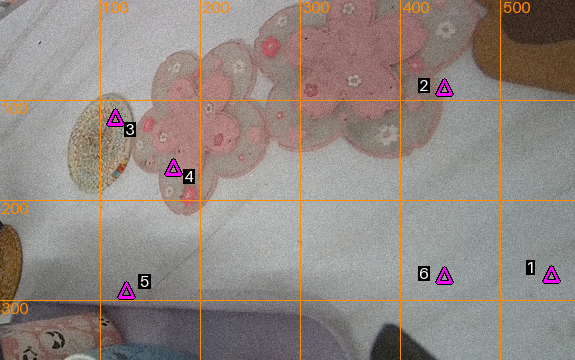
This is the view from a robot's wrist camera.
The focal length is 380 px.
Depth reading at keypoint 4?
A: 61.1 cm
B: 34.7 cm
B
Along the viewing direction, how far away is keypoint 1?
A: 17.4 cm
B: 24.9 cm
B
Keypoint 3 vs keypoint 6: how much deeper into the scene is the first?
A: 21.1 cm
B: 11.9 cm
B
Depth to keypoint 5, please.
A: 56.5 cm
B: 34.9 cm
B
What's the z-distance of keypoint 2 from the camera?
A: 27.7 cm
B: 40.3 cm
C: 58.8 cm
A
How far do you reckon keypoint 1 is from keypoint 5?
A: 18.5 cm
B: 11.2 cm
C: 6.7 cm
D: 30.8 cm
D
